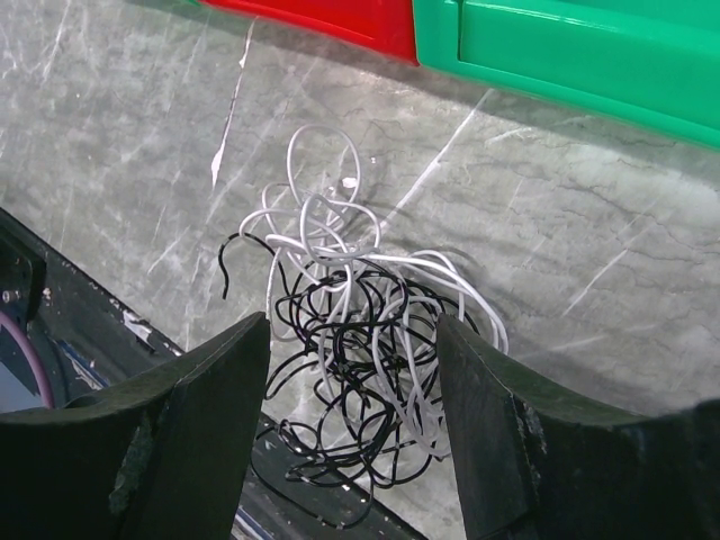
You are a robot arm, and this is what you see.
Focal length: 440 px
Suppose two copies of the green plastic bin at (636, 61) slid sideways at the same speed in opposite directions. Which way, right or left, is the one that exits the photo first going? right
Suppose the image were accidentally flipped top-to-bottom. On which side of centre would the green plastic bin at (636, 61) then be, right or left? right
